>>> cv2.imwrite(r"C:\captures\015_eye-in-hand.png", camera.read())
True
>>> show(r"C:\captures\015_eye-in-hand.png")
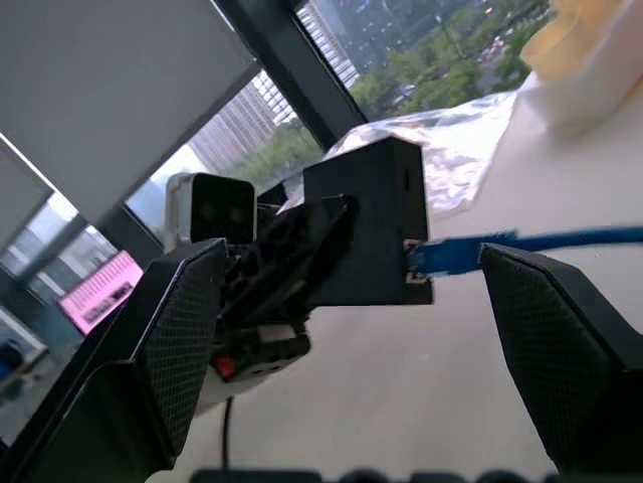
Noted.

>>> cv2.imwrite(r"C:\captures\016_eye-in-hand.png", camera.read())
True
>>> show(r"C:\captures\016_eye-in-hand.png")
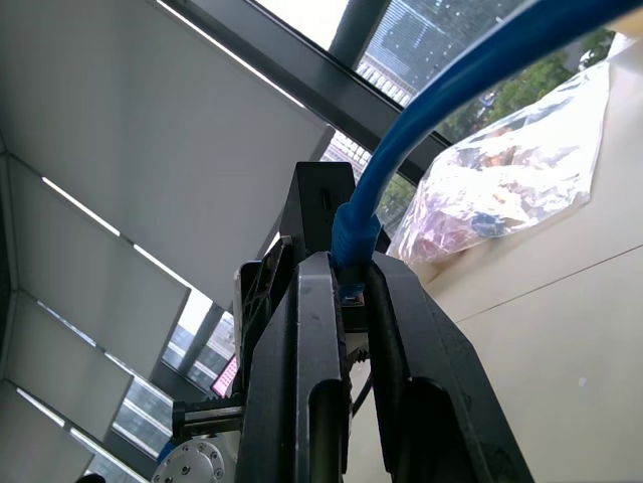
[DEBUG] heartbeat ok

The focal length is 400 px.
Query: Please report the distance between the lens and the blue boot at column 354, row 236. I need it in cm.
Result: 8.3
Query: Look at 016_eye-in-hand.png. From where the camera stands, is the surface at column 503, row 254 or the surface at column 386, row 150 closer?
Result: surface at column 386, row 150
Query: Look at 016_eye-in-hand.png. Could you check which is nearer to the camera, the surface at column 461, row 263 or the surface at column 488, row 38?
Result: surface at column 488, row 38
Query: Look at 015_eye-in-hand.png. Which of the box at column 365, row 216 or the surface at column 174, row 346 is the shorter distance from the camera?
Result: surface at column 174, row 346
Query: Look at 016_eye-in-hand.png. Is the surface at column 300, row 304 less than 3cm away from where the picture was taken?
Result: no
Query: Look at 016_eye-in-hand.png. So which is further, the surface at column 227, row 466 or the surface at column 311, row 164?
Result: surface at column 227, row 466
